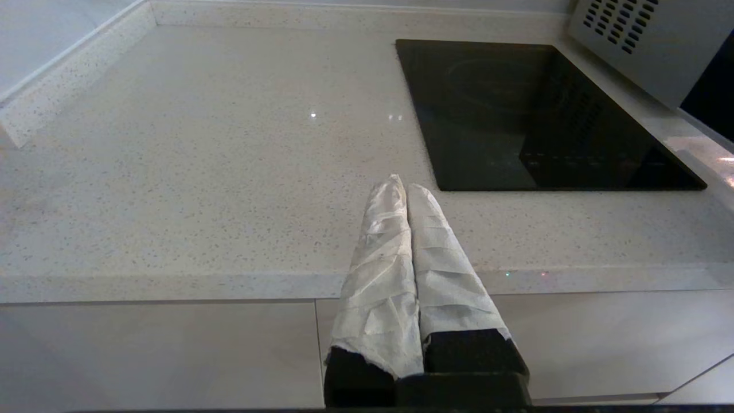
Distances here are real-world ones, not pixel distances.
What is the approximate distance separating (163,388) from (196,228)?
199 millimetres

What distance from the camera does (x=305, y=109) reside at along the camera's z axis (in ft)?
1.619

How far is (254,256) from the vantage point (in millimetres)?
313

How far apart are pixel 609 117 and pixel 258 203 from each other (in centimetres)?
49.0

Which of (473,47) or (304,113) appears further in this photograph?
(473,47)

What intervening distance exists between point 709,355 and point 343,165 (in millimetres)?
492

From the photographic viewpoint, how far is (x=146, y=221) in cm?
33.5

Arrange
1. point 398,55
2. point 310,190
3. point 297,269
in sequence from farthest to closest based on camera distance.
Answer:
point 398,55, point 310,190, point 297,269

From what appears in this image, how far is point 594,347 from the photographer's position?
16.22 inches

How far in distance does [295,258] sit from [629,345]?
15.11 inches

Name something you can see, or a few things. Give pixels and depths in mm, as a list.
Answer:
- black slab (533, 115): 512 mm

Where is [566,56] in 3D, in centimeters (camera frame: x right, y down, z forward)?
(36.5, -28.5, 68.0)

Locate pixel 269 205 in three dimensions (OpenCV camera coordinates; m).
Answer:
(-0.094, -0.006, 0.357)

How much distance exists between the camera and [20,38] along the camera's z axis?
43.3 cm

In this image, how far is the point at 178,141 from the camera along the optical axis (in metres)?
0.425

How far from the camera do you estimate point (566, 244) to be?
34.6 cm

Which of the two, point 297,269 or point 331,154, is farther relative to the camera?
point 331,154

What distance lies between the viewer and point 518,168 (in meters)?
0.422
